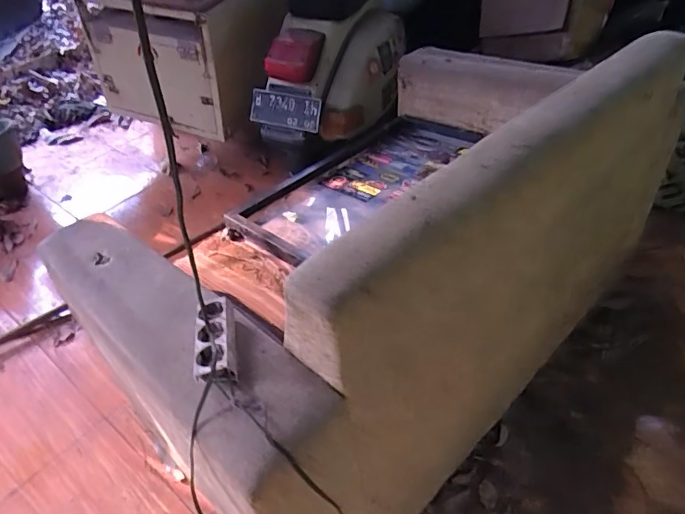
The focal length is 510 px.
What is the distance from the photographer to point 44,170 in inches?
87.27

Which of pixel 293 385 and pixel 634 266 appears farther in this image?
pixel 634 266

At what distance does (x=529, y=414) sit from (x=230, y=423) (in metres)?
0.92

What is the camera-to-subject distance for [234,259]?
1.18 m

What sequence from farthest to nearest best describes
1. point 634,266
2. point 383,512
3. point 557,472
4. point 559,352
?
point 634,266 > point 559,352 > point 557,472 > point 383,512

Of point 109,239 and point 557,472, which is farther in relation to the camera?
point 557,472

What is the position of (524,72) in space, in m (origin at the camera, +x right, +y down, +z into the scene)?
(0.489, -0.501, 1.422)

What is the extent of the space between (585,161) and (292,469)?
69.0cm

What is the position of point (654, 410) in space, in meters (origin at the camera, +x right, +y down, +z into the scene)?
(0.763, 0.376, 1.317)

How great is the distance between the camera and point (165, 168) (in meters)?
2.24

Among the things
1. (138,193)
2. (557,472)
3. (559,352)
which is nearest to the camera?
(557,472)

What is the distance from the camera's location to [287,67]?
1746 mm

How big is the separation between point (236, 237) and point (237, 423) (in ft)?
2.39

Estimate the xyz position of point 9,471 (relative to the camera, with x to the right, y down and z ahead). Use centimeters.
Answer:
(-81.5, 52.5, 118.0)

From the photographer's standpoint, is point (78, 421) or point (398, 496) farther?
point (78, 421)

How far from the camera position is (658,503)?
1168 millimetres

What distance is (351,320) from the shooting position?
571mm

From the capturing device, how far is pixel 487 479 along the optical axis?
118.2 cm

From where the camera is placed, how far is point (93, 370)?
141.3cm

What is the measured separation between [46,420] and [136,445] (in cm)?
29.9

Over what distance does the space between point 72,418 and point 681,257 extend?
1.92 metres

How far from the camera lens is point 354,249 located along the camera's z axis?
0.59 m

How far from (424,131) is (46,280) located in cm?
139.0
